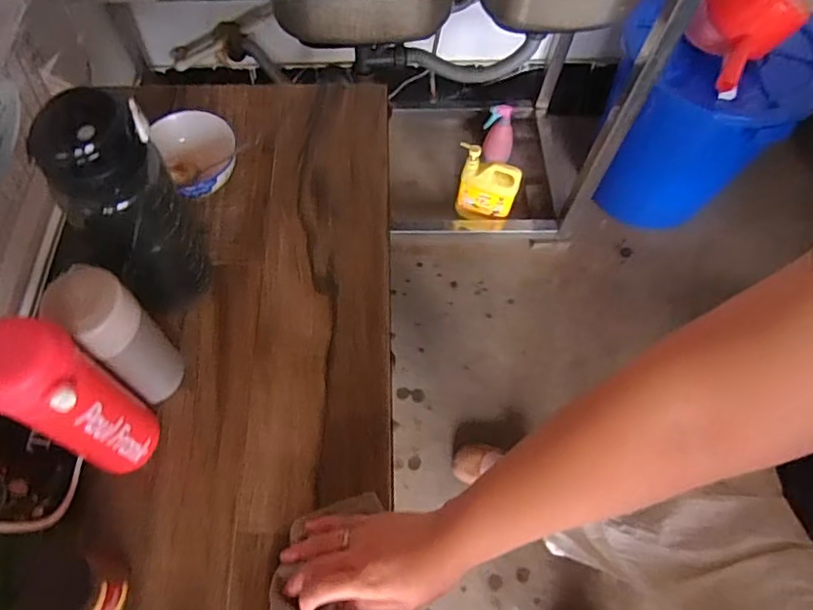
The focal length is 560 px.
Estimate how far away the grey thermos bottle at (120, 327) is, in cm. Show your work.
Edge pixels: (51, 282), (179, 387)
Actual size ≈ 15.6 cm
Size in pixels = √((179 − 51)² + (387 − 282)²) = 166 px
Distance = focal length × actual size / size in pixels = 560 × 15.6 / 166 = 52.6 cm
